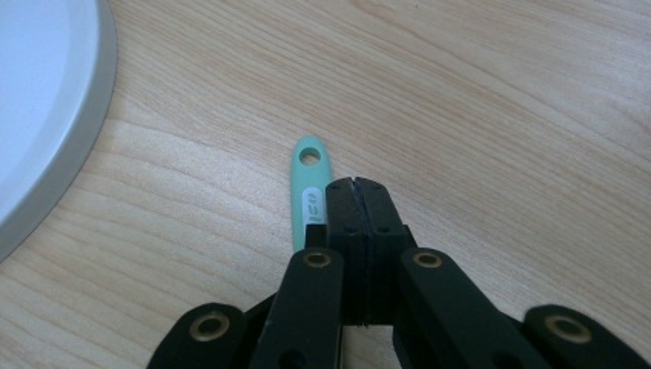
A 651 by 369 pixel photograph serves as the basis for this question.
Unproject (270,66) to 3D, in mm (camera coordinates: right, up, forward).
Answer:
(-23, 49, 141)

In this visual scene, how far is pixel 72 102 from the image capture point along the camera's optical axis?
0.124 meters

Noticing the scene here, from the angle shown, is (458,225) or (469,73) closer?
(458,225)

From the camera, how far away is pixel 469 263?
0.370ft

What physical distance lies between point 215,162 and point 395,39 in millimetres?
93

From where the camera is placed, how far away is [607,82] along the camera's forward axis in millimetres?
137

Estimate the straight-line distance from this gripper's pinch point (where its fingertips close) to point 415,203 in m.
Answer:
0.025

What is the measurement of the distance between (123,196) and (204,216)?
32 millimetres

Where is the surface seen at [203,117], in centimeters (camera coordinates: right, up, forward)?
(-4.8, 2.6, 13.3)

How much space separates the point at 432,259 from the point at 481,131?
0.259 ft

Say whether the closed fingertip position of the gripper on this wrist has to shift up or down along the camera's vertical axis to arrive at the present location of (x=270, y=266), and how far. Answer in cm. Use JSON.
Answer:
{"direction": "down", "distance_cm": 2.1}

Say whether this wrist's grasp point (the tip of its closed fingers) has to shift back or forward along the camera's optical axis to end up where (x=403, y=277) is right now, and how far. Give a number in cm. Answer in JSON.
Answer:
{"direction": "back", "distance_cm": 4.3}

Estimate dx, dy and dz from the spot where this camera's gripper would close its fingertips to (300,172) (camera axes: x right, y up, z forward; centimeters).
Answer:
(-1.8, 1.1, 0.7)

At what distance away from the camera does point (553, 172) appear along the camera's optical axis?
0.406 feet

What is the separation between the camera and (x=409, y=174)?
0.407 feet

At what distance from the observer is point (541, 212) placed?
119 millimetres

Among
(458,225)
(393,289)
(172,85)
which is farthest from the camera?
(172,85)

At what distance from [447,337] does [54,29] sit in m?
0.177

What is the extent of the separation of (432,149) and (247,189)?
0.071 m

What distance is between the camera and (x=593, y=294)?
0.109 meters

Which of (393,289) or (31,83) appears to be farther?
(31,83)

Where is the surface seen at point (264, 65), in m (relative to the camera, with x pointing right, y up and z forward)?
(-0.025, 0.050, 0.141)

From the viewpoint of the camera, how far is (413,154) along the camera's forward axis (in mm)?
127

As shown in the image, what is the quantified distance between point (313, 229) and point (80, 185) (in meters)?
0.097

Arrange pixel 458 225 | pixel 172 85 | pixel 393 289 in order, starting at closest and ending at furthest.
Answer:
pixel 393 289 < pixel 458 225 < pixel 172 85

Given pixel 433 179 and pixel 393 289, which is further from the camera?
pixel 433 179

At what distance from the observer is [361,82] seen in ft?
0.452
